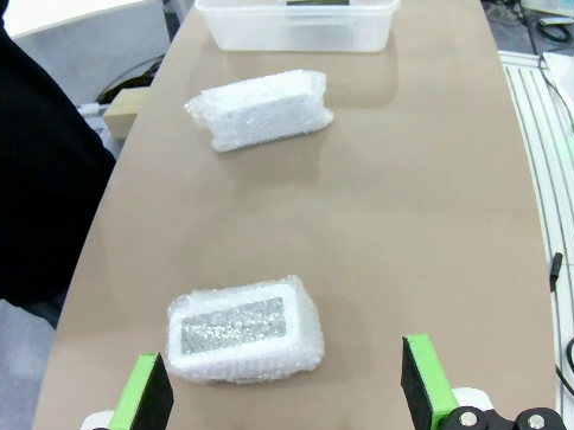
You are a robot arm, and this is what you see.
### What's the depth to the spot at pixel [110, 219]?
A) 382 millimeters B) 260 millimeters C) 825 millimeters D) 561 millimeters
D) 561 millimeters

### Find the depth of the spot at pixel [257, 109].
A) 538 millimeters B) 971 millimeters
A) 538 millimeters

### At what distance from the camera does the spot at pixel [297, 37] appear?
A) 664 millimeters B) 1443 millimeters C) 6818 millimeters D) 3137 millimeters
A) 664 millimeters

### Depth of the spot at pixel [546, 305] from the viewer?
A) 431 millimeters B) 946 millimeters
A) 431 millimeters

